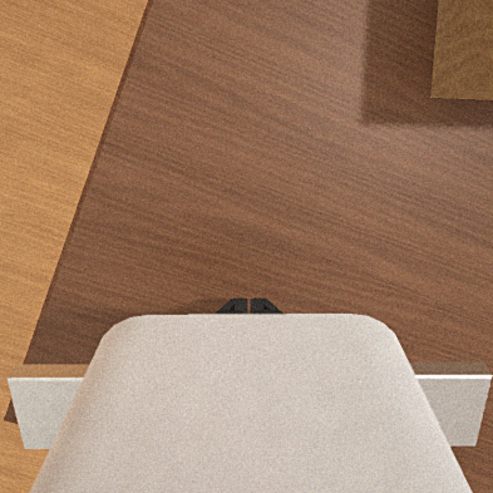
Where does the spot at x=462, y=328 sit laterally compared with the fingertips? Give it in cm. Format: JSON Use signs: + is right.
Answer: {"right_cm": 8.7}
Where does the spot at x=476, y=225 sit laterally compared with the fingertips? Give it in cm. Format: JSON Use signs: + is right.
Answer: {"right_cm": 8.9}
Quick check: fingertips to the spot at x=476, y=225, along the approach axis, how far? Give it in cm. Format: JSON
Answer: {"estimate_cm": 3.3}
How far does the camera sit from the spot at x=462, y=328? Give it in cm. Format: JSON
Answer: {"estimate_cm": 19.6}
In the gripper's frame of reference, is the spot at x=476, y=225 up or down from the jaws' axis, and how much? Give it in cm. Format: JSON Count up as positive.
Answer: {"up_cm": 1.8}
